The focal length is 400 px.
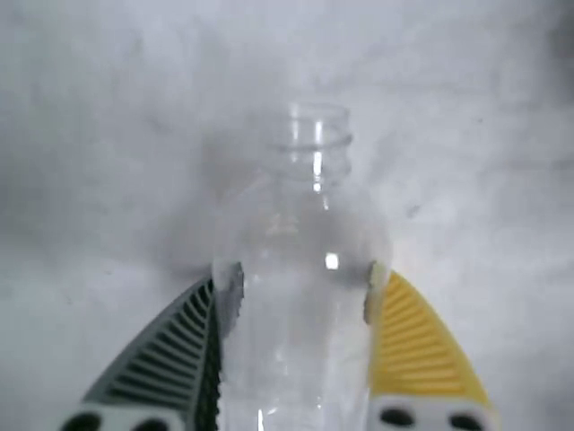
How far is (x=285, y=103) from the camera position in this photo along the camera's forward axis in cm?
10.9

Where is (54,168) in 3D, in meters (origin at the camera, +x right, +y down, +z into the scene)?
(-0.065, -0.013, 0.113)

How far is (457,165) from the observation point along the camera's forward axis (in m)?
0.114

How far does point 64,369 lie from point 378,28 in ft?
0.472

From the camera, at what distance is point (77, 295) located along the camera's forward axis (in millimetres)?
128

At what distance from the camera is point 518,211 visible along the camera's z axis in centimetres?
11.8

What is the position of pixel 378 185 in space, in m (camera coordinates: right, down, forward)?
(0.026, -0.009, 0.116)

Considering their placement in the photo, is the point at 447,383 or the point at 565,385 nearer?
the point at 447,383

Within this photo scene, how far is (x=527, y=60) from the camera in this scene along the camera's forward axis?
0.342ft

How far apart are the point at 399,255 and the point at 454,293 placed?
2.1cm

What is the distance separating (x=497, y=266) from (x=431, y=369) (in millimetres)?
44

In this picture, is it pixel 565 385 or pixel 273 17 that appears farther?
pixel 565 385

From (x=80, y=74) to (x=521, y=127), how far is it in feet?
0.386

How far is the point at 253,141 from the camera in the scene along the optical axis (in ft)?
0.373

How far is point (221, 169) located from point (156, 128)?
0.79 inches

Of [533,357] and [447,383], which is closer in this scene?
[447,383]

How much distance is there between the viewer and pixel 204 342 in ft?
0.358

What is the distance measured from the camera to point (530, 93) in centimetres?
10.7

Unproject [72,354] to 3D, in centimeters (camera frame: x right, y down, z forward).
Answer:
(-7.2, 4.6, 13.5)

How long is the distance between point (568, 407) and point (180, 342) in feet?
0.459

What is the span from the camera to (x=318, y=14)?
0.100 m
